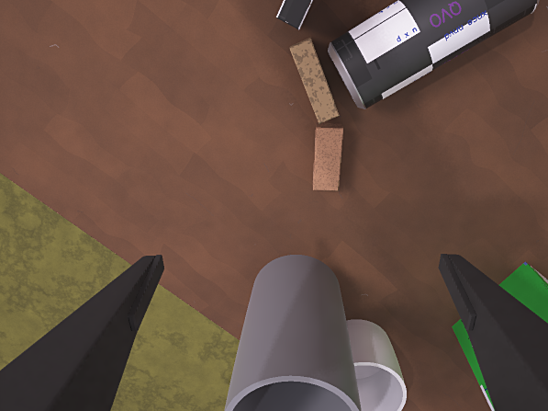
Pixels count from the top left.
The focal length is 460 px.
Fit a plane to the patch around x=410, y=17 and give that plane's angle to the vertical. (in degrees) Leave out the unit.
57
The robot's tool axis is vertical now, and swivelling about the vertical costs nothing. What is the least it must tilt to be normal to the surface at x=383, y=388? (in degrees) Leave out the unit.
87
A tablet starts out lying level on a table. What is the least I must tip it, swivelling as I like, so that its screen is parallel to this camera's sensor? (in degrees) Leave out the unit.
22
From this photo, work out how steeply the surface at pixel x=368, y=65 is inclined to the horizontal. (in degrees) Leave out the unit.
6
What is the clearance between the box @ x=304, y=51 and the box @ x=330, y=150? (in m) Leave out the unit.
0.005
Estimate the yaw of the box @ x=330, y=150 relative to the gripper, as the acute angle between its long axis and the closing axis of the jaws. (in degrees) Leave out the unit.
87
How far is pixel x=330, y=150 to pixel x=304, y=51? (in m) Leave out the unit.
0.077
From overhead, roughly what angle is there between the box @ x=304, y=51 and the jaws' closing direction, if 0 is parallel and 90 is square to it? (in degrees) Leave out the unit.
68
